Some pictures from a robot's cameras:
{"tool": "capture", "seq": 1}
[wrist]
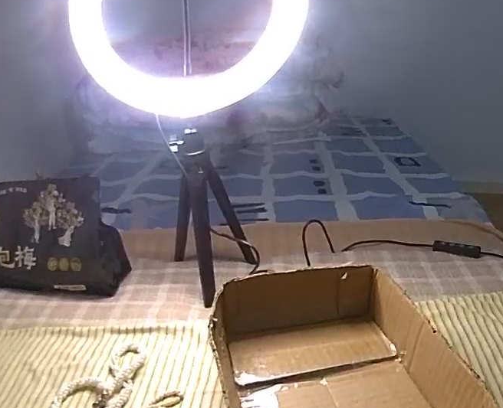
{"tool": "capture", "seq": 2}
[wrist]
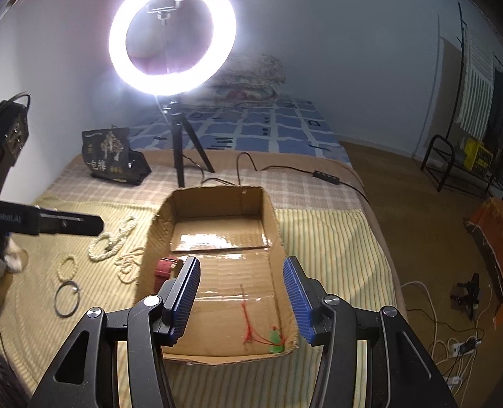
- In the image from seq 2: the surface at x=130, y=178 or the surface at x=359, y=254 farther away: the surface at x=130, y=178
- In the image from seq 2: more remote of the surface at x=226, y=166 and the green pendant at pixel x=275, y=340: the surface at x=226, y=166
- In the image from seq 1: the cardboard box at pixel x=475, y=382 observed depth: 0.296 metres
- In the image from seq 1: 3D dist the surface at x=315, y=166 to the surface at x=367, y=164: 0.130 metres
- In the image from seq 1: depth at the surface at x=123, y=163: 1.215 metres
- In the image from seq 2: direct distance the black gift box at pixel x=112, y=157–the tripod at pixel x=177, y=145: 0.192 metres
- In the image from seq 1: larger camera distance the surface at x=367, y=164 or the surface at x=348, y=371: the surface at x=367, y=164
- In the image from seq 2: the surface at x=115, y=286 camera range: 0.248 metres
